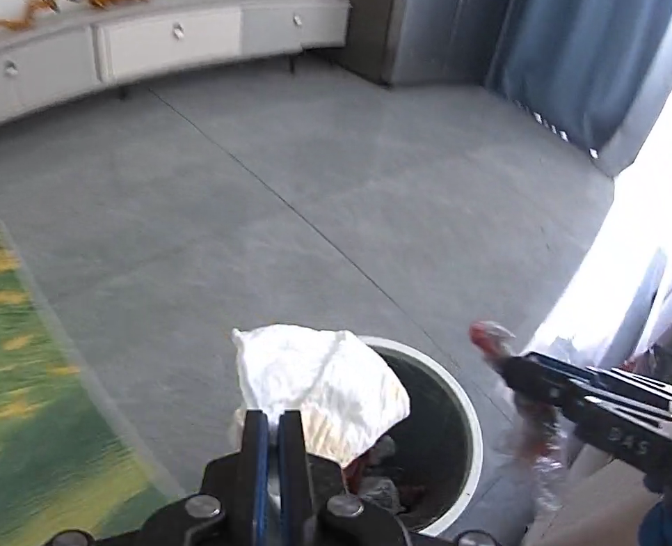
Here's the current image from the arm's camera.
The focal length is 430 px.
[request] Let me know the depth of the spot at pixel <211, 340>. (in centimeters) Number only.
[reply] 76.3
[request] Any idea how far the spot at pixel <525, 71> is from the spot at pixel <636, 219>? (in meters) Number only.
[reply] 1.023
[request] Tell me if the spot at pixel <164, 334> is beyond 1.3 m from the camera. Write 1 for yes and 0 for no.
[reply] 0
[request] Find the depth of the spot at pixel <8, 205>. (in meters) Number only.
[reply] 0.940
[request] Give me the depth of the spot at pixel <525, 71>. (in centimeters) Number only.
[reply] 205.1
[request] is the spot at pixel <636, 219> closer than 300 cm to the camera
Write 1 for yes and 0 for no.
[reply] 1
